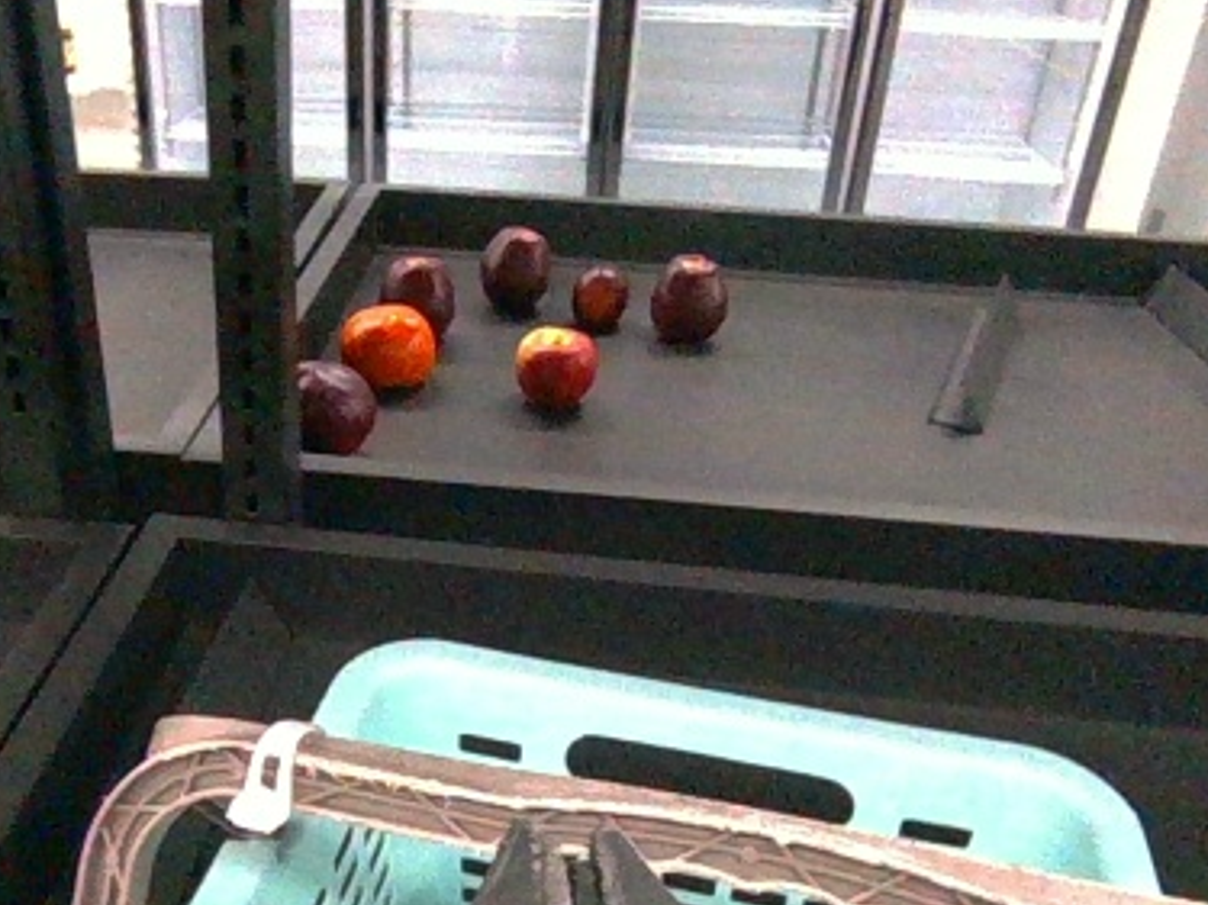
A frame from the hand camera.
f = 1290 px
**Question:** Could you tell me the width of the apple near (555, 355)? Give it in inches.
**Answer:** Around 3.0in across.

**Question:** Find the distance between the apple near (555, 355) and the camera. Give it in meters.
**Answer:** Maybe 1.223m.

